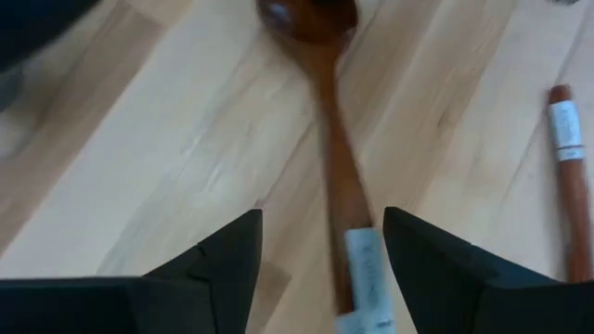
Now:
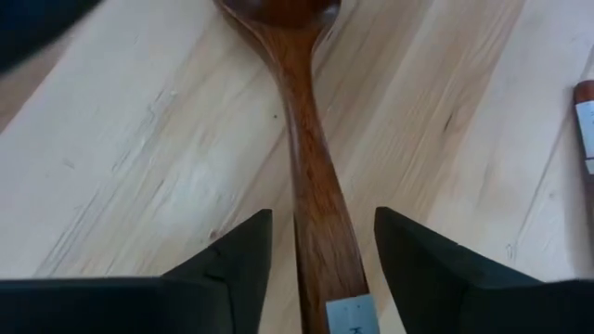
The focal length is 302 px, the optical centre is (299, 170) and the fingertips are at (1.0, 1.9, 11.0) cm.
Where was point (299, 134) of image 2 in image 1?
[327, 131]
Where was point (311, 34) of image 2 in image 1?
[335, 50]
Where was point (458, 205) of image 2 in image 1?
[450, 184]
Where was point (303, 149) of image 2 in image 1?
[330, 143]
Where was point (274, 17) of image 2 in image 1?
[308, 35]
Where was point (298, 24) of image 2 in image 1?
[324, 41]
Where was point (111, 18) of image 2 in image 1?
[181, 35]
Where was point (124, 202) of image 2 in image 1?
[187, 181]
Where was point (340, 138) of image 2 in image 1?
[356, 130]
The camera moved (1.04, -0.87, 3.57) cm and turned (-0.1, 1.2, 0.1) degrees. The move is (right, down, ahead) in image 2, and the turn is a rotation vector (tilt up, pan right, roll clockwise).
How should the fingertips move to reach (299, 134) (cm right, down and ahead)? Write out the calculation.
In image 1: (327, 131)
Lens distortion: small
Corrected for the turn = (327, 131) rotated by (0.1, -1.2, -0.1) degrees = (321, 130)
Shift in x = 321 − 299 = 22 px
Pixels from centre = 321 − 299 = 22 px
Depth = (focal length × move right − pixels from centre × move ahead) ÷ shift = (302 × 1.04 − 22 × 3.57) ÷ 22 = (314.08 − 78.54) ÷ 22 = 235.54 ÷ 22 = 10.7 cm
Right of the camera = (x − centre x) × depth ÷ focal length = (299 − 299) × 10.7 ÷ 302 = 0.0 cm
Down from the camera = (y − centre y) × depth ÷ focal length = (134 − 170) × 10.7 ÷ 302 = -1.3 cm
From the fingertips = (right, down, depth) − fingertips = (0.0, -1.3, 10.7) − (1.0, 1.9, 11.0) = (-1.0, -3.2, -0.3) cm
Would closing now pinch that exact spot? no
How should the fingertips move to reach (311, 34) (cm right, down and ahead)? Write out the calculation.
In image 1: (335, 50)
Lens distortion: small
Corrected for the turn = (335, 50) rotated by (0.1, -1.2, -0.1) degrees = (328, 50)
Shift in x = 328 − 311 = 17 px
Pixels from centre = 328 − 299 = 29 px
Depth = (focal length × move right − pixels from centre × move ahead) ÷ shift = (302 × 1.04 − 29 × 3.57) ÷ 17 = (314.08 − 103.53) ÷ 17 = 210.55 ÷ 17 = 12.4 cm
Right of the camera = (x − centre x) × depth ÷ focal length = (311 − 299) × 12.4 ÷ 302 = 0.5 cm
Down from the camera = (y − centre y) × depth ÷ focal length = (34 − 170) × 12.4 ÷ 302 = -5.6 cm
From the fingertips = (right, down, depth) − fingertips = (0.5, -5.6, 12.4) − (1.0, 1.9, 11.0) = (-0.5, -7.5, 1.4) cm
Would closing now pinch that exact spot? no
